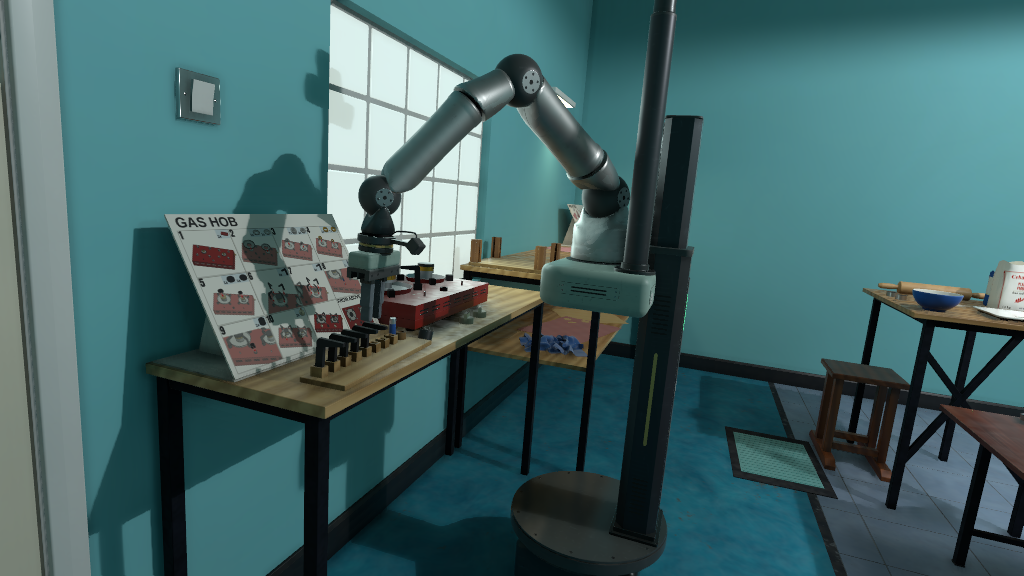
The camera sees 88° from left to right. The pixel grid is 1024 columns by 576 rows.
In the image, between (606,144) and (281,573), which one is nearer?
(281,573)

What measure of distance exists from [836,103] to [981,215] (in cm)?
100.2

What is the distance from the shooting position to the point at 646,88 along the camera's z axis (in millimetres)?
1078

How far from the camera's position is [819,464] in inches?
91.38

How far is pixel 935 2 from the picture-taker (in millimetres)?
2906

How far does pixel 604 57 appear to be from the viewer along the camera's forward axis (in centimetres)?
354.8

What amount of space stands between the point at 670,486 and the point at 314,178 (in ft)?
5.554

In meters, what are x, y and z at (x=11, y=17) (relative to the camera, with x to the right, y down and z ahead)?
(-0.661, -0.357, 0.697)

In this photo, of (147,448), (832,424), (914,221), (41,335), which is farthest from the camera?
(914,221)

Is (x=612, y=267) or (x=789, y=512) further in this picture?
(x=789, y=512)

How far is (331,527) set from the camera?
1505mm

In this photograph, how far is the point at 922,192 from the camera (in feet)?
9.969

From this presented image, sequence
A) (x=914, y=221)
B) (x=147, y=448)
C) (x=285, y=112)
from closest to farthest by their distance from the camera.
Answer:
(x=147, y=448), (x=285, y=112), (x=914, y=221)

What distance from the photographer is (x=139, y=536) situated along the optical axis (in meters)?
0.971

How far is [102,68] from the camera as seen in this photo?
0.815m

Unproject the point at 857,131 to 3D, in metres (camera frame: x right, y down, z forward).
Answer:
(2.036, -0.922, 3.109)

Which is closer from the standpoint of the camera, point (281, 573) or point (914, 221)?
point (281, 573)

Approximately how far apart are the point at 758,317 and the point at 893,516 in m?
1.622

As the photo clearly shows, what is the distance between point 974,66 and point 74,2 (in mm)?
3890

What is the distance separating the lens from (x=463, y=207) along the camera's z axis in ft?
7.054

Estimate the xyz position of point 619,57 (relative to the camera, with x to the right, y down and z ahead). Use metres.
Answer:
(0.716, -1.535, 3.514)

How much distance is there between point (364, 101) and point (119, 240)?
78.4 centimetres

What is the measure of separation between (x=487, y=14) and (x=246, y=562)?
6.445 ft
